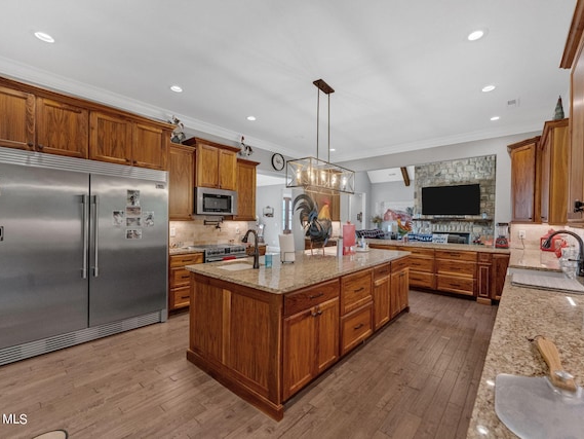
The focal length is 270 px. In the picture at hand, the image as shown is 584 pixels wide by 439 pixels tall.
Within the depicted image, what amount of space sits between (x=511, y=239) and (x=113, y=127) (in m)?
5.94

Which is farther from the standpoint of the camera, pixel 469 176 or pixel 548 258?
pixel 469 176

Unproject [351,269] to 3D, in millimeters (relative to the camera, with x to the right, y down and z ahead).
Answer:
(541, 454, 2446)

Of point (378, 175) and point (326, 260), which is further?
point (378, 175)

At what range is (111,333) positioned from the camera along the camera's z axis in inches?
123

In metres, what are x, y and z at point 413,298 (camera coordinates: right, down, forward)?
(2.02, 1.32, 4.48)

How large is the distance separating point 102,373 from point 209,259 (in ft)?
6.05

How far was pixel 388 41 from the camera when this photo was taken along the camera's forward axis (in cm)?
240

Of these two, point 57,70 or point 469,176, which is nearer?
point 57,70

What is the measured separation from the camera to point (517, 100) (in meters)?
3.44

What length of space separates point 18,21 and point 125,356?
3.01 meters

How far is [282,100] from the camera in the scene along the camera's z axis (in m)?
3.64

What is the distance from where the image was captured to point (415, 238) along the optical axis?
6102 millimetres

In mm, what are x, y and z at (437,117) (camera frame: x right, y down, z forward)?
(2237, -1554, 4107)

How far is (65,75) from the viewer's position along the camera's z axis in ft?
10.4

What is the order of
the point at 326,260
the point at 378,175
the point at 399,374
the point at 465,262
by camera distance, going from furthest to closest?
the point at 378,175
the point at 465,262
the point at 326,260
the point at 399,374

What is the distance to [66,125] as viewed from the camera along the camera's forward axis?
2.86m

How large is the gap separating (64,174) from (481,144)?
5992mm

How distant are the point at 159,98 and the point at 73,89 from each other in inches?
35.6

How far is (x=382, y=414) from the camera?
186 cm

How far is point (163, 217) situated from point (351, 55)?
112 inches

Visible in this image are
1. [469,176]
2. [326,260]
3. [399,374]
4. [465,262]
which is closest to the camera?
[399,374]

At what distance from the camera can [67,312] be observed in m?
2.83
